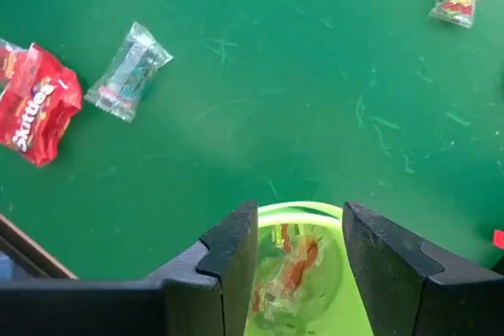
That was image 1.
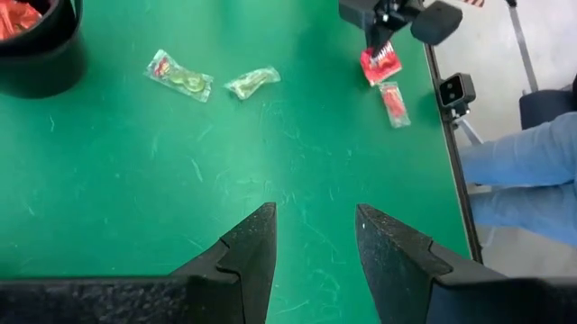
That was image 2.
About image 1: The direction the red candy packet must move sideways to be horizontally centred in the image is right.
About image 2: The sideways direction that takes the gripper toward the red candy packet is right.
